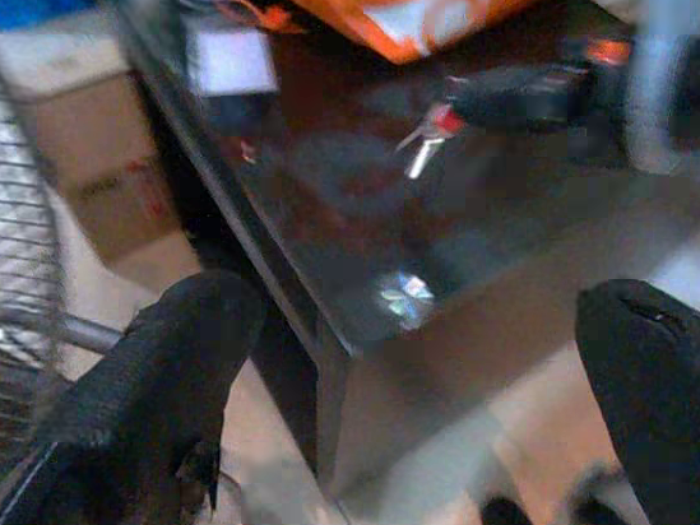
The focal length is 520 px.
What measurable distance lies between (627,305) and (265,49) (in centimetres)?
42.4

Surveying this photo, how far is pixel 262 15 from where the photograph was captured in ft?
1.516

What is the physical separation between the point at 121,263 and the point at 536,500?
76.5 cm

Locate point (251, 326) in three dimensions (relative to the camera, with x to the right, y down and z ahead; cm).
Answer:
(-1.9, 1.3, 10.2)

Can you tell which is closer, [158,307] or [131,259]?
[158,307]

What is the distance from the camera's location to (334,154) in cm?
37.9

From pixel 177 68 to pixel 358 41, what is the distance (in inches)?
6.05

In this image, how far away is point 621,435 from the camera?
7.9cm

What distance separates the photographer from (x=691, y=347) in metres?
0.070

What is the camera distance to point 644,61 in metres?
0.202

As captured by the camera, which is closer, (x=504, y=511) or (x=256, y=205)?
(x=256, y=205)

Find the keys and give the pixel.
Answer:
(430, 144)

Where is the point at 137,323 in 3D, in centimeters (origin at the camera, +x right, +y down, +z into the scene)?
(-3.1, 0.9, 7.6)

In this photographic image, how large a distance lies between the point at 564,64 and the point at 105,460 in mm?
242

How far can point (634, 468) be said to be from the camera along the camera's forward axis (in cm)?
7.5

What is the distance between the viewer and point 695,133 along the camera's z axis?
0.662 ft

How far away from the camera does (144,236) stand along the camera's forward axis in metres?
0.937

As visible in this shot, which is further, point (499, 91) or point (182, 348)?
point (499, 91)
